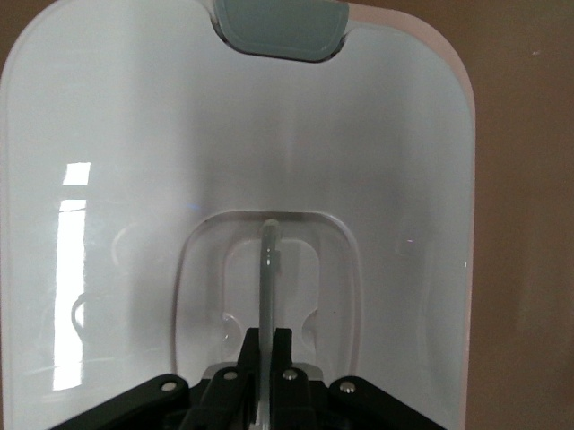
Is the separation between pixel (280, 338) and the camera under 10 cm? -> no
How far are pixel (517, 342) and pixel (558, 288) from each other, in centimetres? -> 8.7 cm
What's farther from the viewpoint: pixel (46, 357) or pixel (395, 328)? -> pixel (395, 328)
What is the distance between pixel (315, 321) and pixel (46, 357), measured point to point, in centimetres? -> 12.9 cm
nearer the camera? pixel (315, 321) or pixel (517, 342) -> pixel (315, 321)
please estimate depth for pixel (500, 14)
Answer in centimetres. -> 37.7 cm
